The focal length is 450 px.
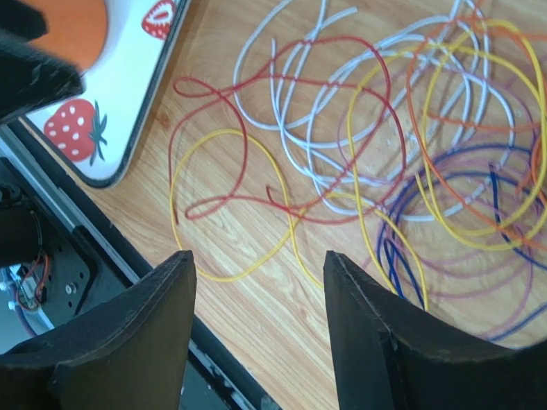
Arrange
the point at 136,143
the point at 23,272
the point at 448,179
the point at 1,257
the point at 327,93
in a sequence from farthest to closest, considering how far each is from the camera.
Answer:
the point at 23,272, the point at 1,257, the point at 136,143, the point at 327,93, the point at 448,179

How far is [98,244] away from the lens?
43.7cm

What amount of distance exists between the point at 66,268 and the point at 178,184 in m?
0.172

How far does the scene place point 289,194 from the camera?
1.007 ft

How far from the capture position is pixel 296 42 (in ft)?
0.958

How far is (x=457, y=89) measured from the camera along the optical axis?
0.798ft

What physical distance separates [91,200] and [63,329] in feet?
1.250

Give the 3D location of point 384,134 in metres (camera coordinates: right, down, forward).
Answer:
(0.065, -0.042, 0.267)

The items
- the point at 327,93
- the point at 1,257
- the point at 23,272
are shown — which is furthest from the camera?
the point at 23,272

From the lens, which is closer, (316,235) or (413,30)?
(413,30)

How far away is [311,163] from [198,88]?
11.2 centimetres

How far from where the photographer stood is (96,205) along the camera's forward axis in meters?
0.420

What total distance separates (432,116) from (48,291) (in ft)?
1.355

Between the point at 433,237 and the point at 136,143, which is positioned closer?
the point at 433,237

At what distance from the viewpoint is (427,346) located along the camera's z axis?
70 mm

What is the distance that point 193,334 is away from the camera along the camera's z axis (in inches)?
14.94

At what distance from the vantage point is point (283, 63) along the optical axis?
299 millimetres

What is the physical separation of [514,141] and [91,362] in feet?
0.761

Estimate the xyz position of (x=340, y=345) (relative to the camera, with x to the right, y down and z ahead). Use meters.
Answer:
(0.017, 0.036, 0.114)

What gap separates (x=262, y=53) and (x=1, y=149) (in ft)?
1.185

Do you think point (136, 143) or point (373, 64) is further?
point (136, 143)

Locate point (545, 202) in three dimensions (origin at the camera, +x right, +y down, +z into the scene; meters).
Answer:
(0.133, -0.001, 0.222)

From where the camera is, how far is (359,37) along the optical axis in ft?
0.884
